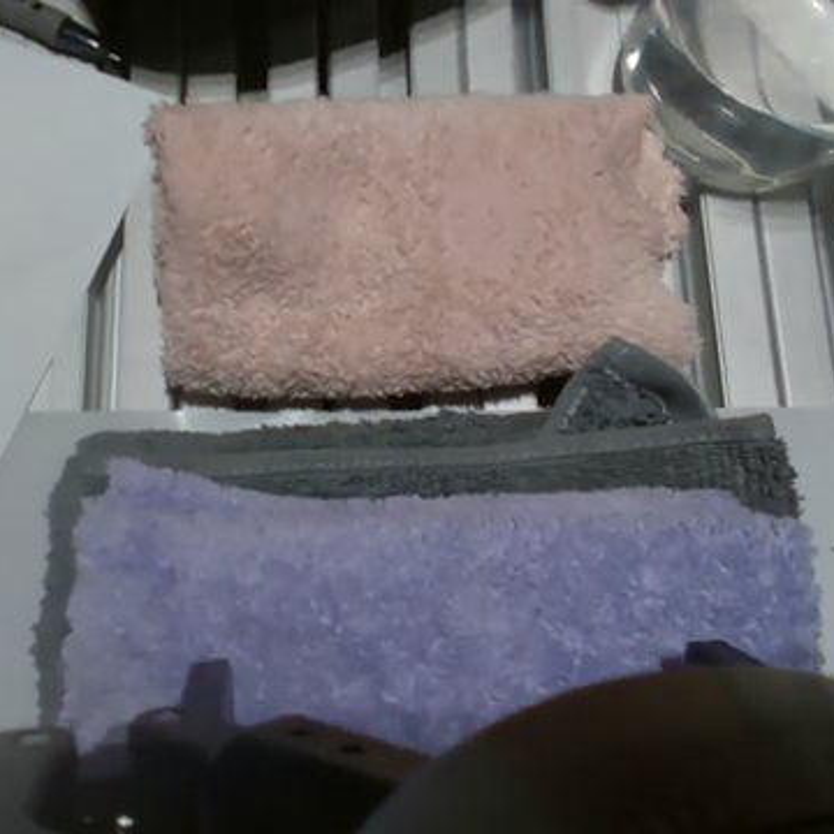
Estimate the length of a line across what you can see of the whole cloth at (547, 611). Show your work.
Physical span ≈ 15.2 cm
Edges: (71, 602), (819, 617)
Span in pixels = √((819 - 71)² + (617 - 602)²) = 748 px
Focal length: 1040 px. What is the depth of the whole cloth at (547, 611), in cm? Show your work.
Depth = focal length · physical span / span in pixels = 1040 · 15.2 / 748 = 21.1 cm
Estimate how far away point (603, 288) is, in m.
0.291
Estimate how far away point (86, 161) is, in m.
0.337
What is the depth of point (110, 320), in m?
0.323
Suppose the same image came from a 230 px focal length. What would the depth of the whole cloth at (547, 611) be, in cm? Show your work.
Depth = focal length · physical span / span in pixels = 230 · 15.2 / 748 = 4.7 cm
